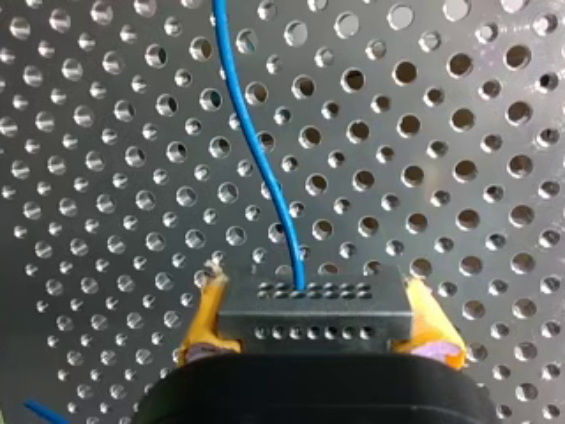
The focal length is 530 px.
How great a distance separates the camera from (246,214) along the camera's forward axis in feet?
0.773

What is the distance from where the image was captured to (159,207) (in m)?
0.245

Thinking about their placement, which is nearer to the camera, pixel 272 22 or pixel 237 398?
pixel 237 398

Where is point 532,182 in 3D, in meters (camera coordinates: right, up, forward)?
(0.097, 0.011, 0.203)

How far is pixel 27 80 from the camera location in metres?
0.244

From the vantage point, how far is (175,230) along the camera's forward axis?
9.69 inches

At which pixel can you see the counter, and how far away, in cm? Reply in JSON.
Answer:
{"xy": [502, 159], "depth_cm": 20.3}

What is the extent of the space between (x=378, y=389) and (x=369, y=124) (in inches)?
5.87

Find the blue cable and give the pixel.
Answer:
(260, 151)

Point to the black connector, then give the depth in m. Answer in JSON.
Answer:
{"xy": [315, 310], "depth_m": 0.108}

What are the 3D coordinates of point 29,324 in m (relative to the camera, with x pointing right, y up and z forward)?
(-0.131, -0.058, 0.282)

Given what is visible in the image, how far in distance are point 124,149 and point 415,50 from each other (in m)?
0.131

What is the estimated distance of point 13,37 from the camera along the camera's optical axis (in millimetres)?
239

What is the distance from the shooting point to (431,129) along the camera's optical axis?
20.7 centimetres

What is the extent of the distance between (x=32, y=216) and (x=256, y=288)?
18.6cm

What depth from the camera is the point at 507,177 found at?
0.205 metres

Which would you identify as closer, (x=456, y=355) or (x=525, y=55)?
(x=456, y=355)

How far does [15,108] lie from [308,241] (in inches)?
5.74

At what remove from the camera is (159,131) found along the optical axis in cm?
23.5

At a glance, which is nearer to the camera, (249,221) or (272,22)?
(272,22)
